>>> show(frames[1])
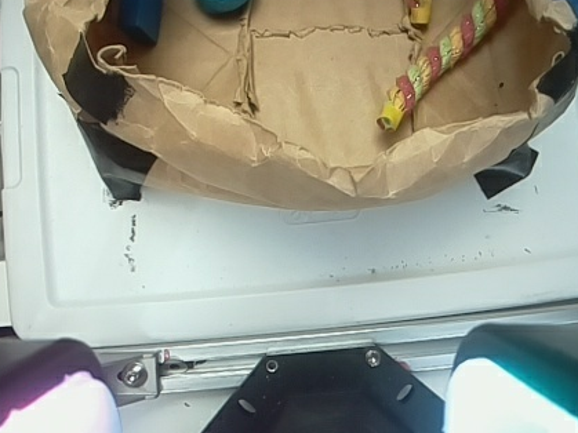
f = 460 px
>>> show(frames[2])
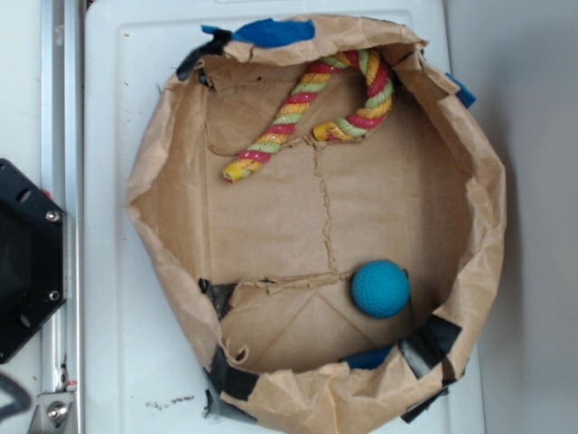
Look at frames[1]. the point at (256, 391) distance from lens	25.3 cm
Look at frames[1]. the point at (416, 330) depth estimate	28.2 cm
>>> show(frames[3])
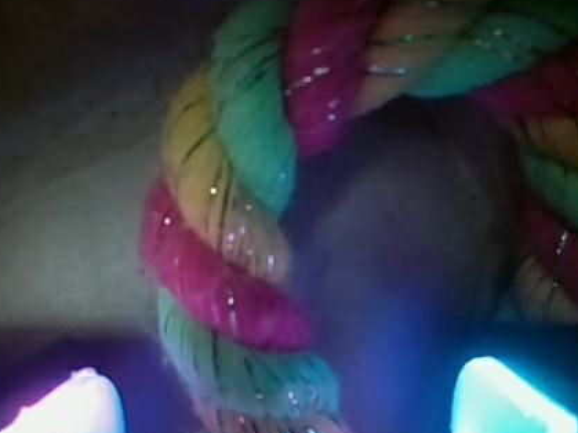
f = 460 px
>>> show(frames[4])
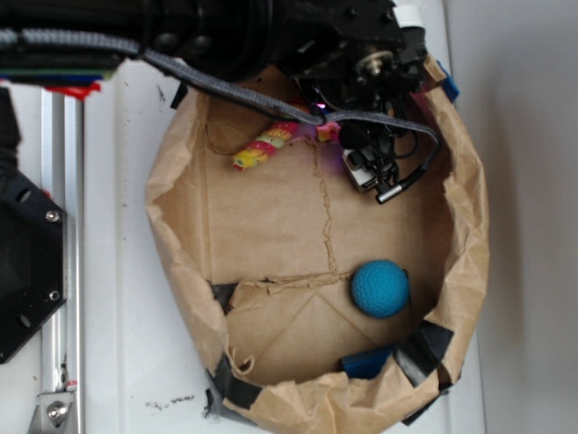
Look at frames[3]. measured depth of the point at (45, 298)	8.0 cm
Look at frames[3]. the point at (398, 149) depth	8.4 cm
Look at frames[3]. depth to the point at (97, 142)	7.9 cm
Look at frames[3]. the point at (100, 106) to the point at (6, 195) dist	2.3 cm
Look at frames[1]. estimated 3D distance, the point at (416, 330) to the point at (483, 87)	15.9 cm
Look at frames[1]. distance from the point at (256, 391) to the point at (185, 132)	15.9 cm
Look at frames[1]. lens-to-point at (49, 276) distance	28.0 cm
